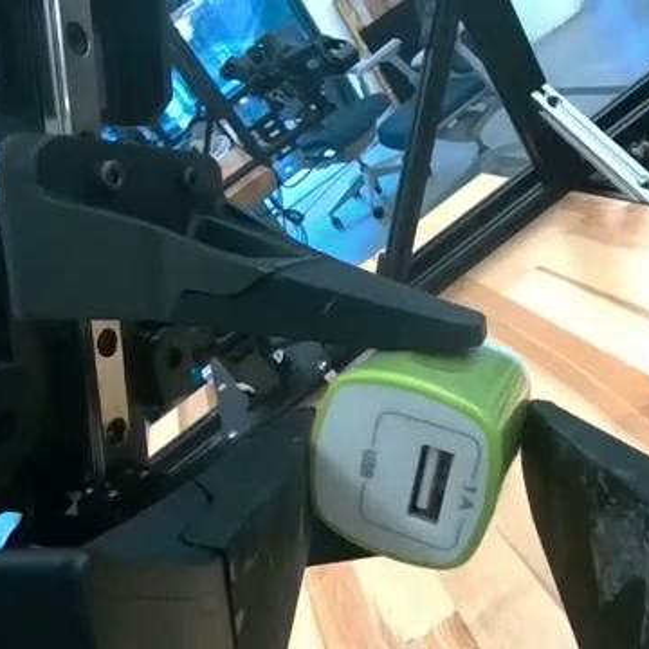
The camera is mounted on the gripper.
Q: Q: how far are the fingertips from the green USB charger at (420,457)? Use centimetres. Roughly is fine. Reply in plain English.
A: roughly 2 cm
